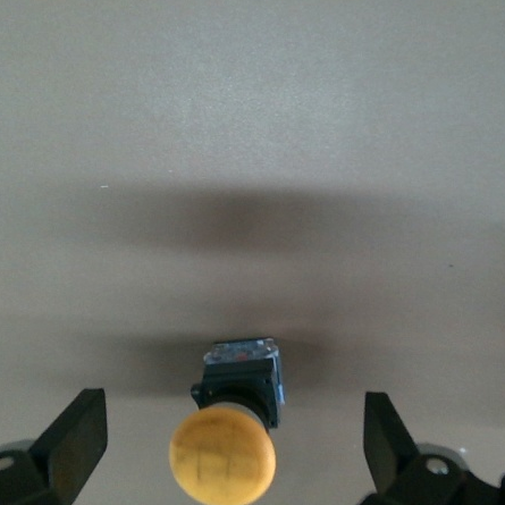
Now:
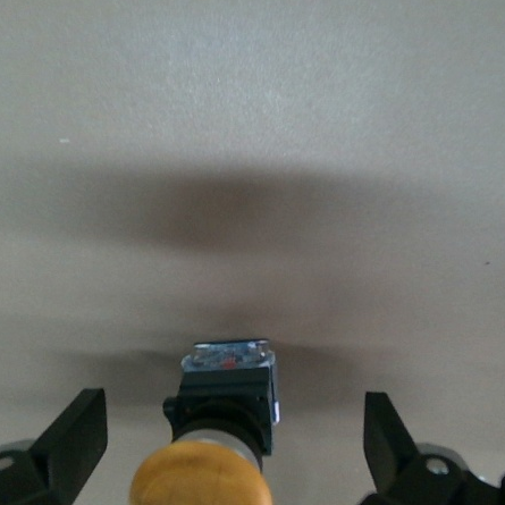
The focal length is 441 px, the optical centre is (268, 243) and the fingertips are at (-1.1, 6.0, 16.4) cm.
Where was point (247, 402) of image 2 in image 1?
[256, 385]
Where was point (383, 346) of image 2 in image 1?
[369, 338]
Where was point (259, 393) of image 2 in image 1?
[265, 377]
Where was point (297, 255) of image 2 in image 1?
[294, 262]
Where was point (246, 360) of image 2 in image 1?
[255, 353]
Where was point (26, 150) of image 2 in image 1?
[63, 178]
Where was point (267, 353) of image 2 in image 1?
[272, 347]
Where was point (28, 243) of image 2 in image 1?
[67, 255]
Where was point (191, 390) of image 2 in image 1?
[212, 378]
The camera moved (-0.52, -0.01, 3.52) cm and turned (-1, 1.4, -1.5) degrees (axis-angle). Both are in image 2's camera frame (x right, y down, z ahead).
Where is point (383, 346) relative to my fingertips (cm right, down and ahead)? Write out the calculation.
In image 1: (369, 338)
Lens distortion: small
With the camera's turn undone = (369, 338) rotated by (1, -1.4, 1.5) degrees = (355, 332)
Shift in x = 355 − 383 = -28 px
Pixels from centre = 355 − 268 = 87 px
Depth = (focal length × move right − pixels from centre × move ahead) / shift = (441 × (-0.52) − 87 × 3.52) / (-28) = (-229.32 − 306.24) / (-28) = -535.56 / (-28) = 19.1 cm
Right of the camera = (x − centre x) × depth / focal length = (383 − 268) × 19.1 / 441 = 5.0 cm
Down from the camera = (y − centre y) × depth / focal length = (346 − 243) × 19.1 / 441 = 4.5 cm
Offset = (right, down, depth) − fingertips = (5.0, 4.5, 19.1) − (-1.1, 6.0, 16.4) = (6.1, -1.5, 2.7) cm
Would the fingertips close on that exact spot? no
